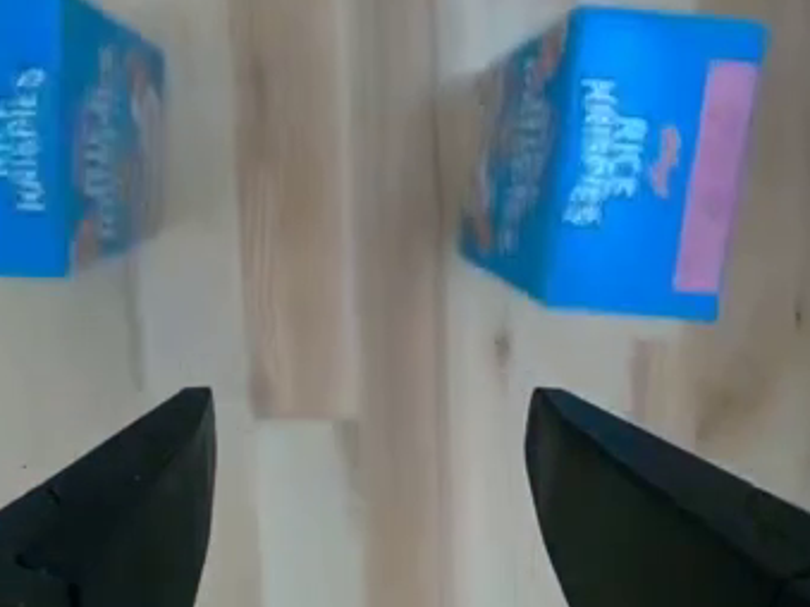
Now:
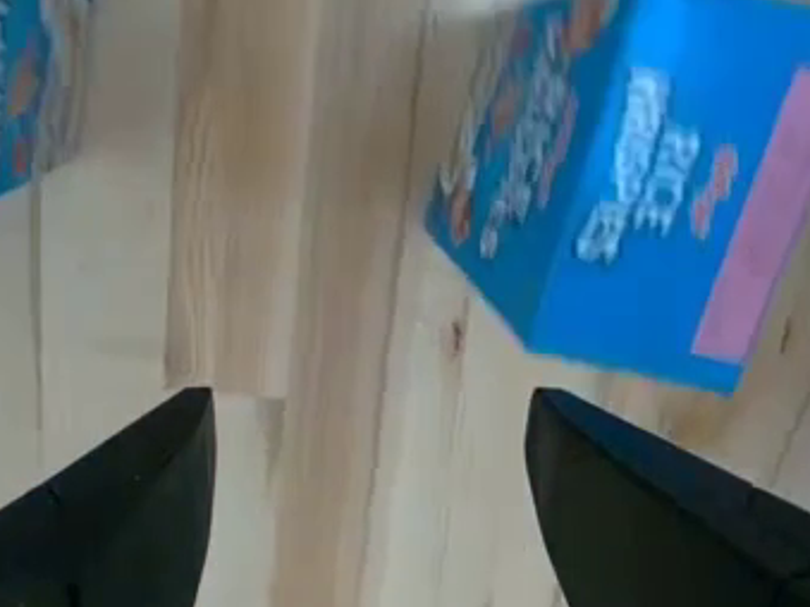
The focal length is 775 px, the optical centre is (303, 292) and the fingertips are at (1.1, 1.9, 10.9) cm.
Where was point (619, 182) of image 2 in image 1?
[590, 162]
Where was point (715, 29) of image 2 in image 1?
[643, 41]
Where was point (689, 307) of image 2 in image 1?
[665, 251]
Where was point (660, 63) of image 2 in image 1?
[605, 70]
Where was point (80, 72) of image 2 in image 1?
[159, 159]
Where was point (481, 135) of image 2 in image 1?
[489, 161]
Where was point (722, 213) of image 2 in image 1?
[676, 176]
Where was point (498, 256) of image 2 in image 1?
[515, 249]
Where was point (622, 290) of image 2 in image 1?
[610, 245]
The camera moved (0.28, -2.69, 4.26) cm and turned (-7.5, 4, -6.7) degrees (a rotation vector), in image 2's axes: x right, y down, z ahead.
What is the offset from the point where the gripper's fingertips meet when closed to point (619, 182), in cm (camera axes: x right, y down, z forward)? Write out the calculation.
In image 1: (590, 162)
Lens distortion: small
Corrected for the turn = (590, 162) rotated by (7.5, -4, 6.7) degrees = (556, 91)
Parallax in y = 91 - 182 = -91 px
Pixels from centre = 91 - 292 = -201 px
Depth = (focal length * move down - pixels from centre * move ahead) / parallax = (775 * (-2.69) - (-201) * 4.26) / (-91) = (-2084.75 - (-856.26)) / (-91) = -1228.49 / (-91) = 13.5 cm
Right of the camera = (x - centre x) * depth / focal length = (619 - 303) * 13.5 / 775 = 5.5 cm
Down from the camera = (y - centre y) * depth / focal length = (182 - 292) * 13.5 / 775 = -1.9 cm
Offset = (right, down, depth) - fingertips = (5.5, -1.9, 13.5) - (1.1, 1.9, 10.9) = (4.4, -3.8, 2.6) cm
Would the fingertips close on that exact spot? no
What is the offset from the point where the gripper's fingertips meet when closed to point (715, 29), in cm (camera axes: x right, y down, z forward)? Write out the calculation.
In image 1: (643, 41)
Lens distortion: small
Corrected for the turn = (643, 41) rotated by (7.5, -4, 6.7) degrees = (628, -27)
Parallax in x = 628 - 715 = -87 px
Pixels from centre = 628 - 303 = 325 px
Depth = (focal length * move right - pixels from centre * move ahead) / parallax = (775 * 0.28 - 325 * 4.26) / (-87) = (217 - 1384.5) / (-87) = -1167.5 / (-87) = 13.4 cm
Right of the camera = (x - centre x) * depth / focal length = (715 - 303) * 13.4 / 775 = 7.1 cm
Down from the camera = (y - centre y) * depth / focal length = (29 - 292) * 13.4 / 775 = -4.5 cm
Offset = (right, down, depth) - fingertips = (7.1, -4.5, 13.4) - (1.1, 1.9, 10.9) = (6.0, -6.4, 2.5) cm
Would the fingertips close on that exact spot? no
